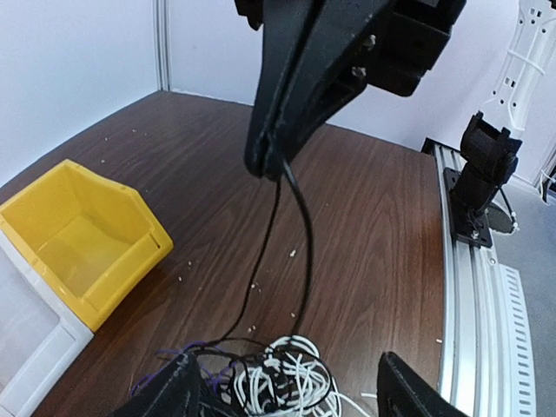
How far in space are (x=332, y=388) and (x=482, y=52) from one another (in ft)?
2.05

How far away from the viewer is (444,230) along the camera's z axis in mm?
377

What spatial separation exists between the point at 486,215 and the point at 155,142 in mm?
578

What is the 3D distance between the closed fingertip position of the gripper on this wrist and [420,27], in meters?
0.15

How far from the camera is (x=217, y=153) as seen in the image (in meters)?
0.46

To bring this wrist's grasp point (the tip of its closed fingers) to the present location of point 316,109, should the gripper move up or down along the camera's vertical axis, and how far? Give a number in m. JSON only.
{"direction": "up", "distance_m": 0.096}

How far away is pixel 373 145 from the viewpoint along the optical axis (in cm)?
54.1

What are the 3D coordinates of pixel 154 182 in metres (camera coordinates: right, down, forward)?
(-0.190, -0.051, 0.393)

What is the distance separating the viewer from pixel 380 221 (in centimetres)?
37.7

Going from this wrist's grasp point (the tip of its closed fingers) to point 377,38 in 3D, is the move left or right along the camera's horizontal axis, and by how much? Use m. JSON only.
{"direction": "right", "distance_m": 0.034}

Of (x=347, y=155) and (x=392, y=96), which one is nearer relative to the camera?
(x=347, y=155)

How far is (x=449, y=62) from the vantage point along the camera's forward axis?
18.44 inches

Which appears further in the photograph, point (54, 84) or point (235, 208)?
point (54, 84)

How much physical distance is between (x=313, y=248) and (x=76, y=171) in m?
0.29

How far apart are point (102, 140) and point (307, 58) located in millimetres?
544

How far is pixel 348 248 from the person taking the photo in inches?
13.21

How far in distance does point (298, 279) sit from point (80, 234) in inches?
10.65

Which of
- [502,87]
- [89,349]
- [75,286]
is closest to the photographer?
[89,349]

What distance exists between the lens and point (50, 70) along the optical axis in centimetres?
39.7

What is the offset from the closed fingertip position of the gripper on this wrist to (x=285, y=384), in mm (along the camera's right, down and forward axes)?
(-1, 72, 102)

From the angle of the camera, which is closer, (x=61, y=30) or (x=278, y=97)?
(x=278, y=97)

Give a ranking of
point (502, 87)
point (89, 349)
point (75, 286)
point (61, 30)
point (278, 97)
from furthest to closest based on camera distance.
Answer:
point (61, 30), point (502, 87), point (75, 286), point (89, 349), point (278, 97)

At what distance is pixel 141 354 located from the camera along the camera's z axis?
0.709 feet

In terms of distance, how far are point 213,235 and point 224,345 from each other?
13.4 centimetres

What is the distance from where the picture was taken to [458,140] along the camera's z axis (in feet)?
1.84

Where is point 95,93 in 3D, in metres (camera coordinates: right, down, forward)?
(-0.432, -0.282, 0.528)

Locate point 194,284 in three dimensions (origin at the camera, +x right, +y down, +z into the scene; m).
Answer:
(-0.091, 0.067, 0.279)
